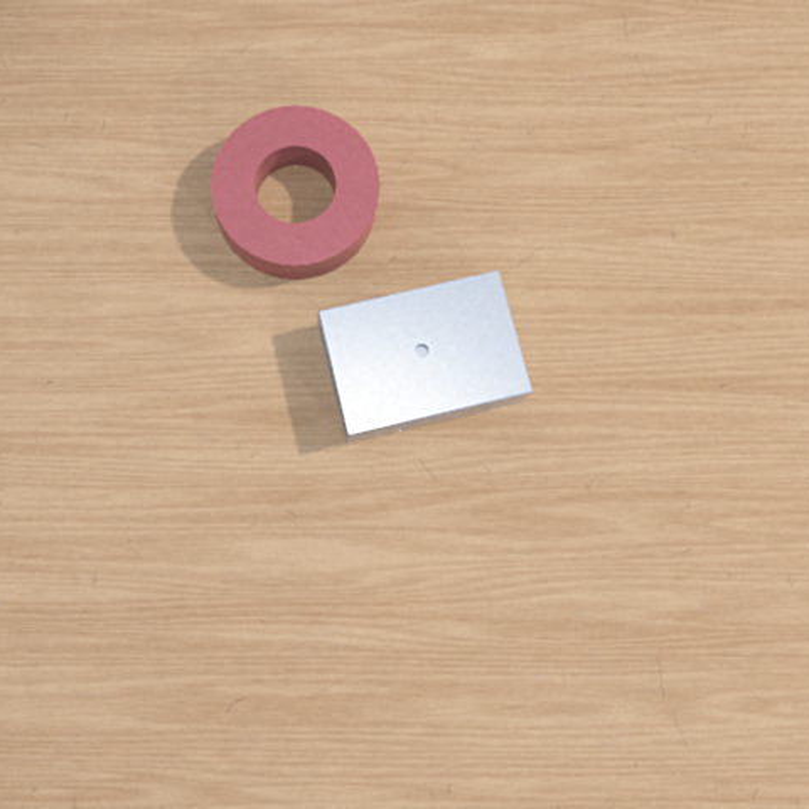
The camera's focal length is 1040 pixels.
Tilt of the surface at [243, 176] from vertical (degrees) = 90
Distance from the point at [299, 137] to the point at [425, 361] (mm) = 103
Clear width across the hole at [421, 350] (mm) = 6
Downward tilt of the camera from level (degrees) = 78
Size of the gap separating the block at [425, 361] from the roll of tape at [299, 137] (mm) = 19
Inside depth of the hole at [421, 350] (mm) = 4
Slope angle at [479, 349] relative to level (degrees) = 0
